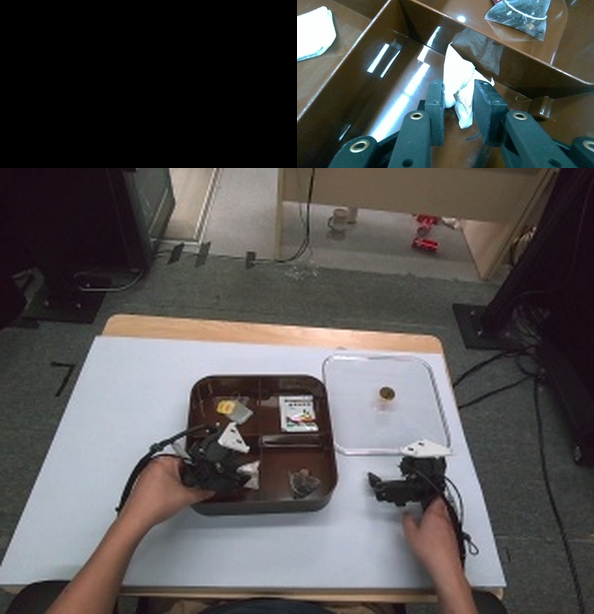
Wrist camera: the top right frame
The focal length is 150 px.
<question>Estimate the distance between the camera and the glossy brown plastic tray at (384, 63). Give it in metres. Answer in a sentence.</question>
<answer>Looking through the camera, the glossy brown plastic tray at (384, 63) is about 0.115 m away.</answer>
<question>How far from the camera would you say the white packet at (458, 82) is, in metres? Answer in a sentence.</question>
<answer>The range from the camera to the white packet at (458, 82) is 0.093 m.</answer>
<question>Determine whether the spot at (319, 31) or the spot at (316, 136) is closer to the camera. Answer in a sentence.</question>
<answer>Of the spot at (319, 31) and the spot at (316, 136), the shallower in depth is the spot at (316, 136).</answer>
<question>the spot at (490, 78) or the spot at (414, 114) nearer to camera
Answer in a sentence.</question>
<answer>Of the spot at (490, 78) and the spot at (414, 114), the lower depth value goes to the spot at (414, 114).</answer>
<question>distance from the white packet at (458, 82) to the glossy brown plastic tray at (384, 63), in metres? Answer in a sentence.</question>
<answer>Taking depth into account, the white packet at (458, 82) and the glossy brown plastic tray at (384, 63) are 0.061 m apart.</answer>
